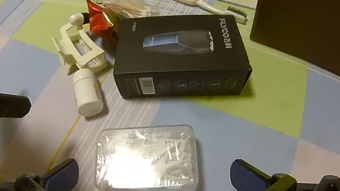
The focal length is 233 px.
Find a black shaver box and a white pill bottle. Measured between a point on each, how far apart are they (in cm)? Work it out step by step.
Black shaver box: at (182, 56), depth ≈ 21.2 cm
White pill bottle: at (87, 92), depth ≈ 22.8 cm
Difference across the image ≈ 9.9 cm
Depth difference = 22.8 - 21.2 = 1.6 cm
Straight-line distance = √(difference across the image² + depth difference²) = √(9.9² + 1.6²) = 10.0 cm
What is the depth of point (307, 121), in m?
0.211
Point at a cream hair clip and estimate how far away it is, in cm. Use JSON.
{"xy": [81, 50], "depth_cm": 26.4}
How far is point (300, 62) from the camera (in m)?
0.244
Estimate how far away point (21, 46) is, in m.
0.320
